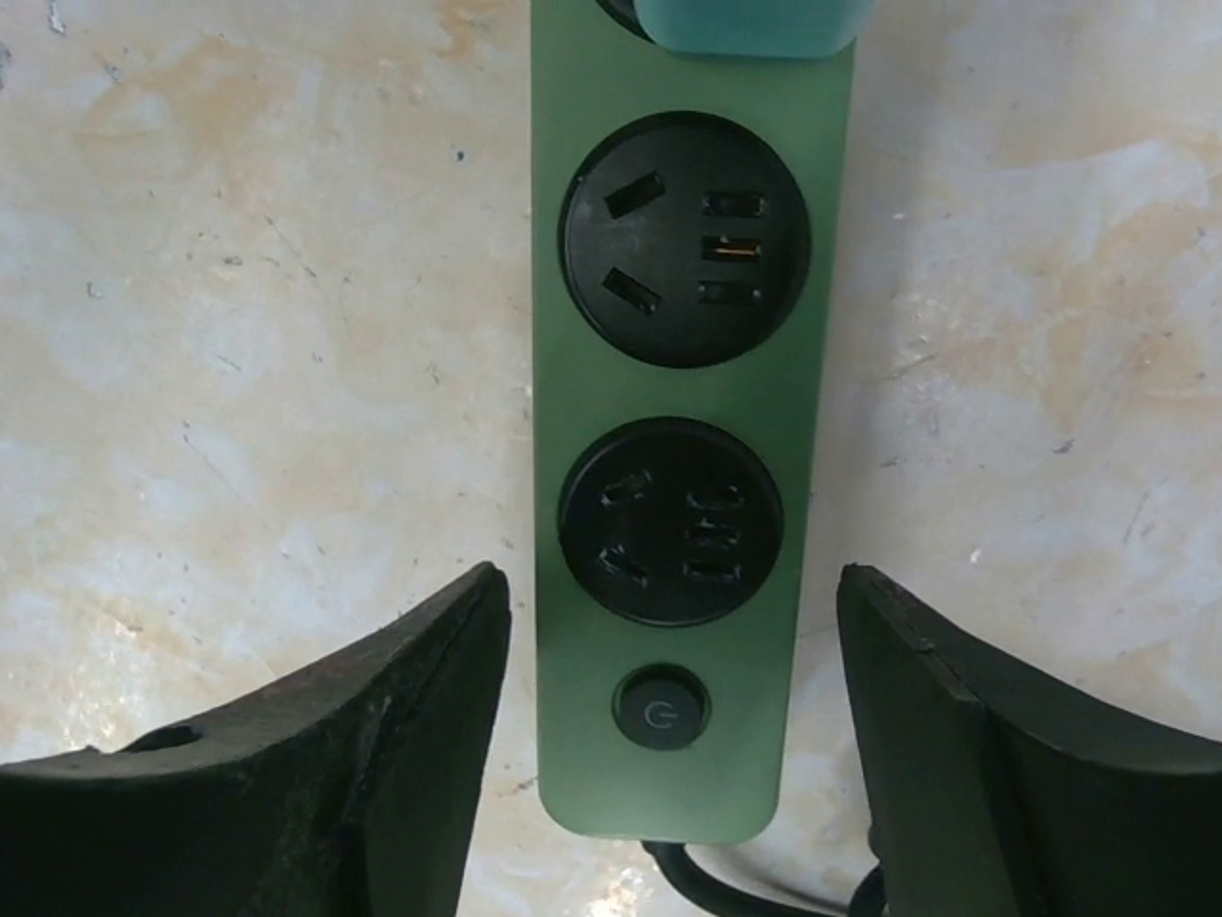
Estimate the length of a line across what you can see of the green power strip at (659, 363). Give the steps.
Real span ~ 13.7 cm
Opposite edges: (612, 834), (690, 57)
Apparent span = sqrt((690 - 612)**2 + (834 - 57)**2) = 781 px
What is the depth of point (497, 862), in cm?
19.7
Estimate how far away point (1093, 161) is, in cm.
14.4
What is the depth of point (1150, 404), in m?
0.157
